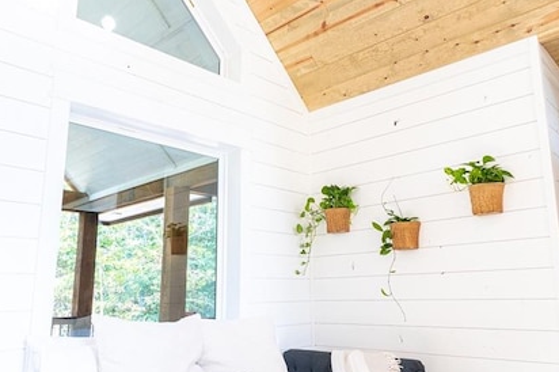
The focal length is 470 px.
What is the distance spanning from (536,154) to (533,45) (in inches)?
24.2

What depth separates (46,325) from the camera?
2.11m

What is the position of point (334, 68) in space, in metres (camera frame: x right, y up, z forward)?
(0.39, 0.82, 3.30)

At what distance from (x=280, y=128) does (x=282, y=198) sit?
52cm

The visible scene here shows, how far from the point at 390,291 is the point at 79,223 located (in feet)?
6.00

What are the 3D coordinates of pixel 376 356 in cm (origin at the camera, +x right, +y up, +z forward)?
(52, -90, 242)

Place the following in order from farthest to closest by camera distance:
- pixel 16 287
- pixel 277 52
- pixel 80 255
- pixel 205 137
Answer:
pixel 277 52, pixel 205 137, pixel 80 255, pixel 16 287

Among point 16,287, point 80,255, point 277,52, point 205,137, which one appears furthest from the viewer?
point 277,52

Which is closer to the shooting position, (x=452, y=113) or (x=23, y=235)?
(x=23, y=235)

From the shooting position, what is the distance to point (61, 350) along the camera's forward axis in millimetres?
1913

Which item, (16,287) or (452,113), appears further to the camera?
(452,113)

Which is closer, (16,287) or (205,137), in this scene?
(16,287)

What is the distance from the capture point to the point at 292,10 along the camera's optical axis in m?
3.17

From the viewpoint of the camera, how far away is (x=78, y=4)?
8.51 ft

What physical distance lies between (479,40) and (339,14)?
88cm

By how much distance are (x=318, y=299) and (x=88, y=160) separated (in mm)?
1750

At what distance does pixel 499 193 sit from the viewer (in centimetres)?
243

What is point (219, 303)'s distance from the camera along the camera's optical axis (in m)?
2.96

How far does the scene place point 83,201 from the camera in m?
2.47

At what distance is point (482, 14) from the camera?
2544mm

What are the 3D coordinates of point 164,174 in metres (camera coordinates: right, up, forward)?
(-0.67, 0.07, 2.87)

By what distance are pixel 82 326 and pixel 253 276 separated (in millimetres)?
1010

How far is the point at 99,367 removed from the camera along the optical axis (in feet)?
6.27
